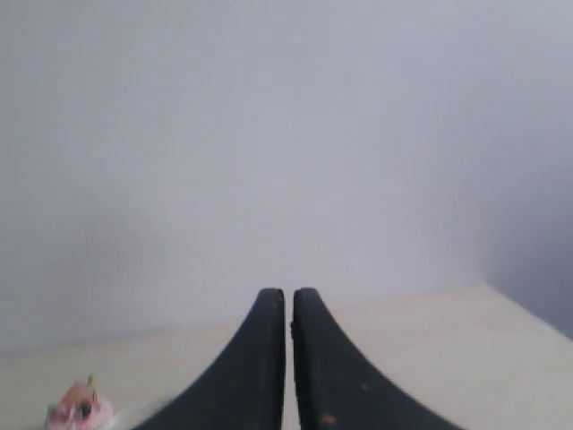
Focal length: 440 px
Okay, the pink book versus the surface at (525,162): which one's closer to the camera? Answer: I'd need a view that shows the pink book, and this one doesn't.
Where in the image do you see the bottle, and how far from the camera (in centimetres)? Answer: I can't tell, because I don't see any bottle.
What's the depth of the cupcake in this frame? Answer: 47.1 centimetres
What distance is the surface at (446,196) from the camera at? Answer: 72.4 centimetres
